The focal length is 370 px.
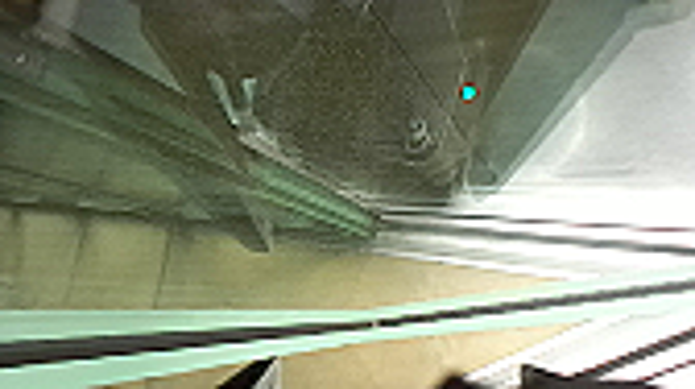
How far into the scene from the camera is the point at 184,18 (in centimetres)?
15.0

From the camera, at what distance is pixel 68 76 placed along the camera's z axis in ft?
0.58

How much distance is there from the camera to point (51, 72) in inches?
6.81

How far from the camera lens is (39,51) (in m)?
0.17

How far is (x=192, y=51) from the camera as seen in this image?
0.17m

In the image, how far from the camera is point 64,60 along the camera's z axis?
0.562 feet

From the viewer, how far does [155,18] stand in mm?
148
